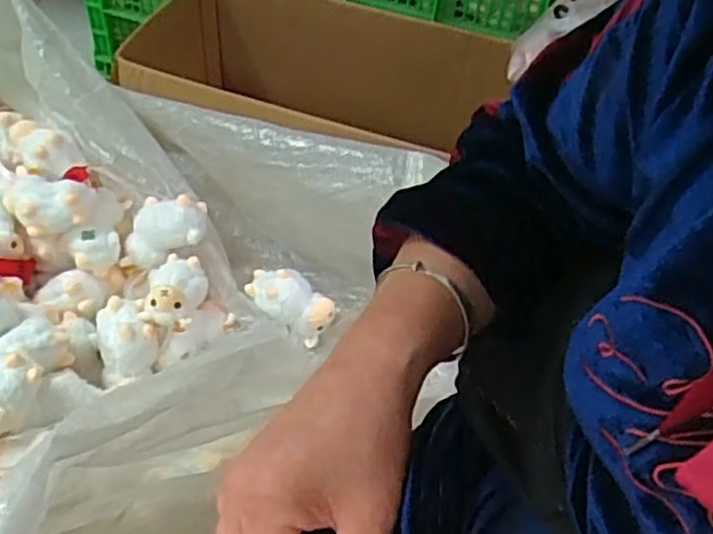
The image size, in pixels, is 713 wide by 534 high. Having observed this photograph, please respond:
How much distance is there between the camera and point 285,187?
0.92 metres

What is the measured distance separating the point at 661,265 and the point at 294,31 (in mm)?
900

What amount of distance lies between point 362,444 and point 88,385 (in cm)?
59.5

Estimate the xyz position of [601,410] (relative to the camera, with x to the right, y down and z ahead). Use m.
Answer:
(0.108, 0.063, 0.326)

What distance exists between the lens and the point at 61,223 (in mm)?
911

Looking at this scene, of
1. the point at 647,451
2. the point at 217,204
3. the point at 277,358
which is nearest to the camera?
the point at 647,451

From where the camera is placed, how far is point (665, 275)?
0.974 feet

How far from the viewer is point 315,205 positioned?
91.6 cm

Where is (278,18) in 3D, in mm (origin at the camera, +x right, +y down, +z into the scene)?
(-115, -367, 1095)

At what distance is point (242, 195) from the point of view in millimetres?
971

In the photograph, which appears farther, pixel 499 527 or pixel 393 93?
pixel 393 93

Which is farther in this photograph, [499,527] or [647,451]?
[499,527]

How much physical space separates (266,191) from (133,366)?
0.876 feet

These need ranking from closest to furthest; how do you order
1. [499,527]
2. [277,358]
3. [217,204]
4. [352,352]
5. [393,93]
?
[352,352] → [499,527] → [277,358] → [217,204] → [393,93]

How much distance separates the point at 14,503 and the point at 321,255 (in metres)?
0.56

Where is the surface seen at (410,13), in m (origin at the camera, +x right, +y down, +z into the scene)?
(0.081, -0.381, 1.116)

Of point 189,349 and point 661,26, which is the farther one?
point 189,349

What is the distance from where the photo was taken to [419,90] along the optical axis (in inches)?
45.60

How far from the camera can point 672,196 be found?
32.1 centimetres

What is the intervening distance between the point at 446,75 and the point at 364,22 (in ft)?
0.50

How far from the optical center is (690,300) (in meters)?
0.29

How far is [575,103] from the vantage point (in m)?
0.41

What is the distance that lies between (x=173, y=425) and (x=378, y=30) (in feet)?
2.26
